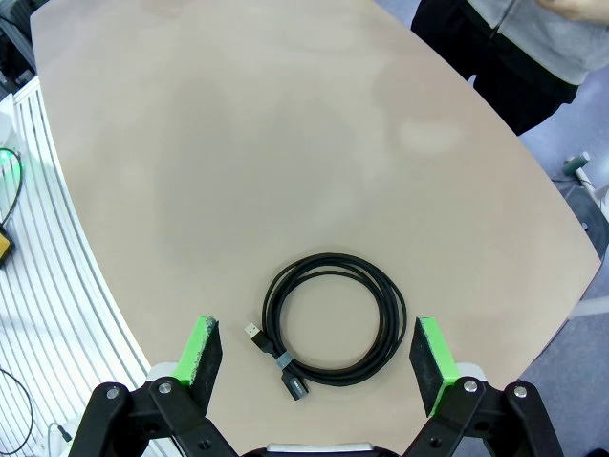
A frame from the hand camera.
pixel (59, 106) range from camera (cm)	46.1
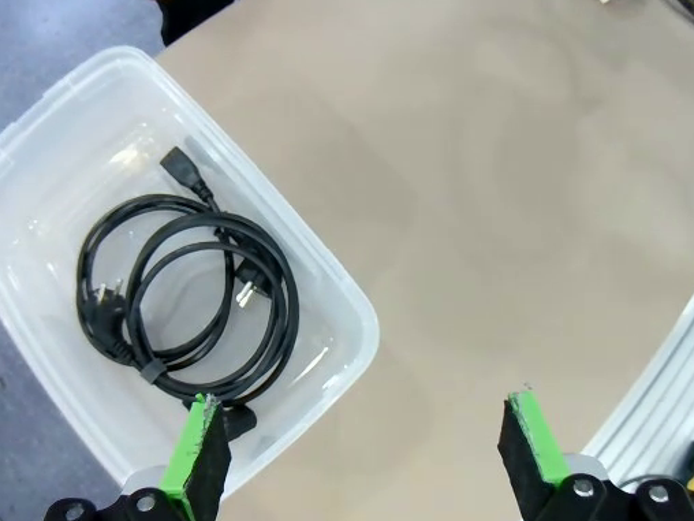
pixel (89, 101) range from camera (cm)	36.8
